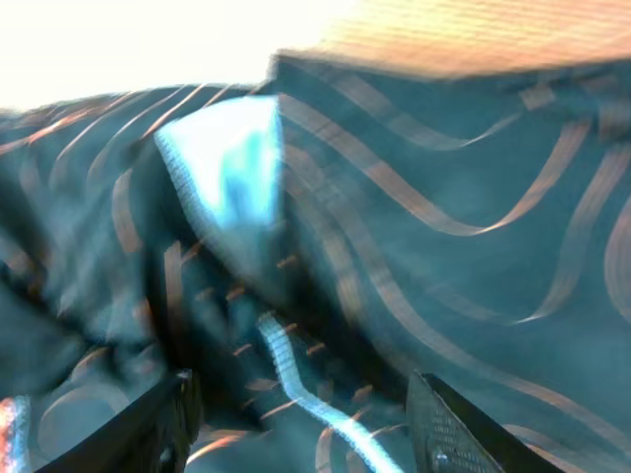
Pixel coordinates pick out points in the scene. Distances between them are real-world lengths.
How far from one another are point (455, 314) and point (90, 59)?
0.553 feet

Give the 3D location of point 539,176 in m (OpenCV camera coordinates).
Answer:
(0.073, -0.019, 0.140)

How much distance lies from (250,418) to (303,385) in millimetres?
27

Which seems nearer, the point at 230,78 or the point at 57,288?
the point at 230,78

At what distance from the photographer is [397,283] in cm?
15.5

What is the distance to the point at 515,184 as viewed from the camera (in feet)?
0.467

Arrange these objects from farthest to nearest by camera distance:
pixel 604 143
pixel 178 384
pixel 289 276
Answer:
pixel 289 276, pixel 604 143, pixel 178 384

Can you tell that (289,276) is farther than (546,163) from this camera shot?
Yes

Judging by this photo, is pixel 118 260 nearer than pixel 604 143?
No

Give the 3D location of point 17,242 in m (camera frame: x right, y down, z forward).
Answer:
(-0.135, 0.003, 0.188)

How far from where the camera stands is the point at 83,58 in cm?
16.3

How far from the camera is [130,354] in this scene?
0.180 metres

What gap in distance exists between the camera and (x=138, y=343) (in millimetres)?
177

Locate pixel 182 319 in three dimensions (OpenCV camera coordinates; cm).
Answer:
(-5.4, 3.4, 17.1)

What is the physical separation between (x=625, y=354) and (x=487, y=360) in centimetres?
4.3

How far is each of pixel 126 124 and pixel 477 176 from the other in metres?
0.133

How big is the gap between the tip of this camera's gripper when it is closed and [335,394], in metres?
0.077

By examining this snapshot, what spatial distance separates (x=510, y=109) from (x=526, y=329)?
74mm

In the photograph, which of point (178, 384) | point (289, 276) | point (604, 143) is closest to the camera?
point (178, 384)

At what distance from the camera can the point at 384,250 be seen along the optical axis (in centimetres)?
15.5

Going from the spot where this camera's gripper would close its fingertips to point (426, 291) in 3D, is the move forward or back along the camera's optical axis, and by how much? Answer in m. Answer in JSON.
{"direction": "forward", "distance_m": 0.058}

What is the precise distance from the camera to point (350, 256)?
15.7cm

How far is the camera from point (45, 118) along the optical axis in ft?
0.570

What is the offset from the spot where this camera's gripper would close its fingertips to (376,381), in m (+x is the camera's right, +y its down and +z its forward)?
(0.026, 0.021, 0.070)

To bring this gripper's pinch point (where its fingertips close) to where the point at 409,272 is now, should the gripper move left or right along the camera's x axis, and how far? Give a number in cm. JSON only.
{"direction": "right", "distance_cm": 3.6}

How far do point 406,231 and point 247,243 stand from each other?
0.198 ft

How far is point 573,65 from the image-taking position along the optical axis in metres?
0.132
